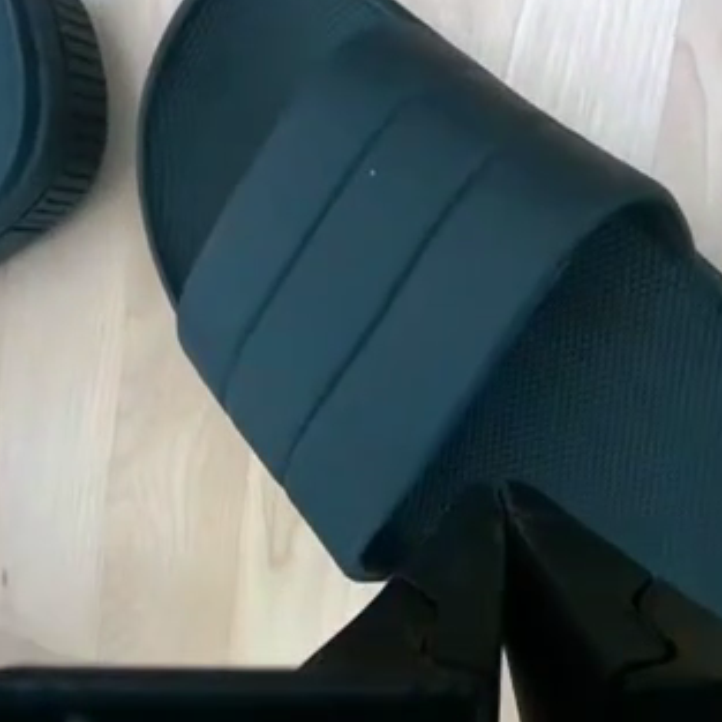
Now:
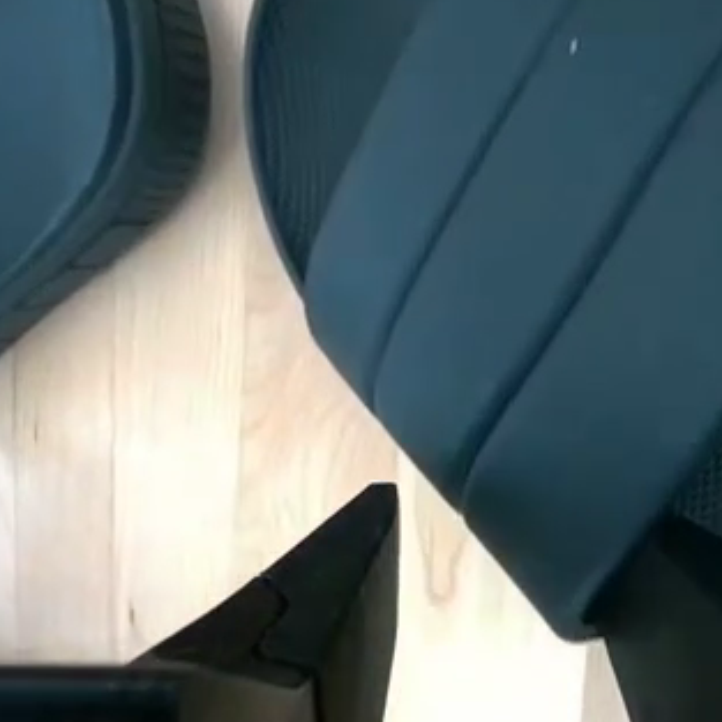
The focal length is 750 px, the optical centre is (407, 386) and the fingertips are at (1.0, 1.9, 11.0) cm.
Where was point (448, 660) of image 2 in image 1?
[283, 612]
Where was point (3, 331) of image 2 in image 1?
out of view
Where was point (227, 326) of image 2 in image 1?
[109, 325]
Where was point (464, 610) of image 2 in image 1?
[298, 571]
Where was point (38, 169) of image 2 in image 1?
out of view
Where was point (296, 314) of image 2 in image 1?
[169, 324]
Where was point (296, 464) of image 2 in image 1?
[164, 447]
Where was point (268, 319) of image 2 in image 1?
[145, 323]
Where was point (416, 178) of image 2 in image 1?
[262, 249]
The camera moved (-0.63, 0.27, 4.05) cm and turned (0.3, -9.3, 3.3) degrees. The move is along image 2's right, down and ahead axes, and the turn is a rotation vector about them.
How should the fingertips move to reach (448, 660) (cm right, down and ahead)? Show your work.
In image 1: (283, 612)
Lens distortion: small
Corrected for the turn = (283, 612) rotated by (-0.3, 9.3, -3.3) degrees = (419, 617)
Disparity in y = 617 - 660 = -43 px
Pixels from centre = 617 - 386 = 231 px
Depth = (focal length · move down - pixels from centre · move ahead) / disparity = (750 · 0.27 - 231 · 4.05) / (-43) = (202.5 - 935.55) / (-43) = -733.05 / (-43) = 17.0 cm
Right of the camera = (x - centre x) · depth / focal length = (448 - 407) · 17.0 / 750 = 0.9 cm
Down from the camera = (y - centre y) · depth / focal length = (660 - 386) · 17.0 / 750 = 6.2 cm
From the fingertips = (right, down, depth) - fingertips = (0.9, 6.2, 17.0) - (1.0, 1.9, 11.0) = (-0.1, 4.3, 6.0) cm
Is that point where the fingertips would close? no
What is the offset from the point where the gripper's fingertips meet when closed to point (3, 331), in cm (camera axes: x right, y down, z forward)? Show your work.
In image 1: out of view, so can't triangulate
Depth ≈ 21.7 cm
Right of the camera = (x - centre x) · depth / focal length = (3 - 407) · 21.7 / 750 = -11.7 cm
Down from the camera = (y - centre y) · depth / focal length = (331 - 386) · 21.7 / 750 = -1.6 cm
From the fingertips = (right, down, depth) - fingertips = (-11.7, -1.6, 21.7) - (1.0, 1.9, 11.0) = (-12.7, -3.5, 10.7) cm
Is that point where the fingertips would close? no
